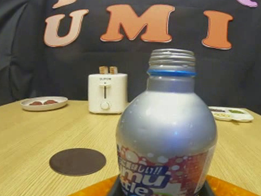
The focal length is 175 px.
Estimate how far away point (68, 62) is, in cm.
89.1
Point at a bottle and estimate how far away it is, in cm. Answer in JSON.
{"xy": [166, 142], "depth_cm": 9.3}
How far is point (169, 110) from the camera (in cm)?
9.8
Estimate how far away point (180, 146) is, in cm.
9.3
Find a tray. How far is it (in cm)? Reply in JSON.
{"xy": [232, 114], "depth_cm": 64.6}
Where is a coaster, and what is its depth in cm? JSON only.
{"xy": [77, 162], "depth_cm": 26.7}
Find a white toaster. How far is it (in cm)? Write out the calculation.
Position in the image: (107, 92)
Edge pixels: (88, 93), (127, 93)
Size in pixels = 127 - 88 = 39 px
Physical size ≈ 14.8 cm
Distance from the camera = focal length * physical size / size in pixels = 175 * 14.8 / 39 = 66.4 cm
